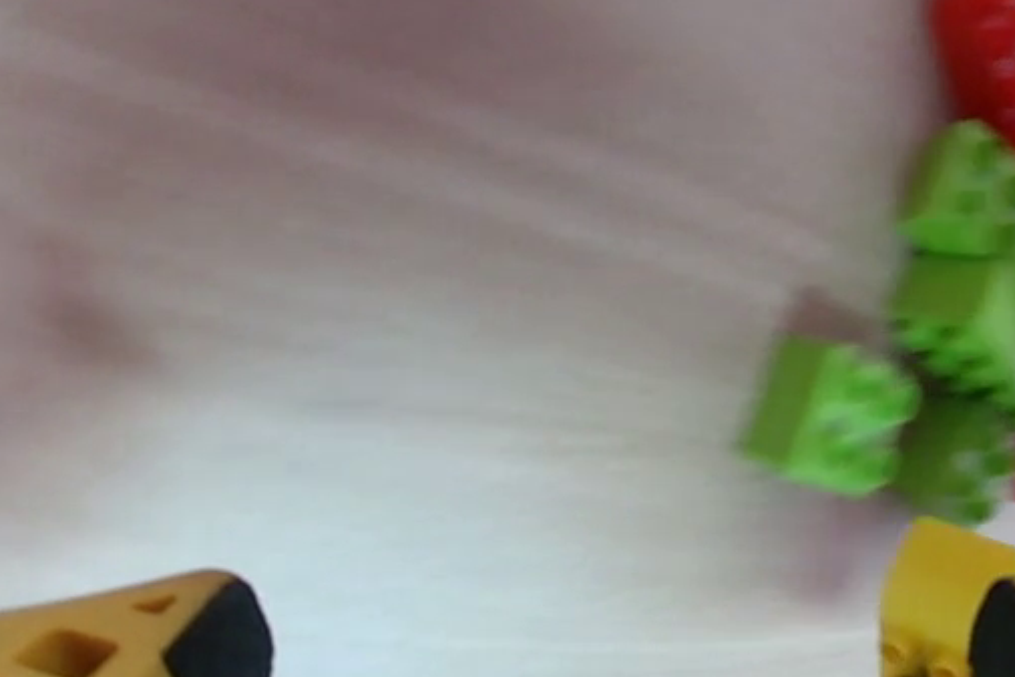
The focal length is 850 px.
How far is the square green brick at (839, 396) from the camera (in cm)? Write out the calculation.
Real span: about 3.4 cm
Edges: (807, 484), (859, 345)
Span in pixels = sqrt((859 - 807)^2 + (484 - 345)^2) = 148 px
Depth = focal length * real span / span in pixels = 850 * 3.4 / 148 = 19.5 cm
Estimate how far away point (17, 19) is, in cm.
10.3
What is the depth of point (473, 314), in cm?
15.3
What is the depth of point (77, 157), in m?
0.111
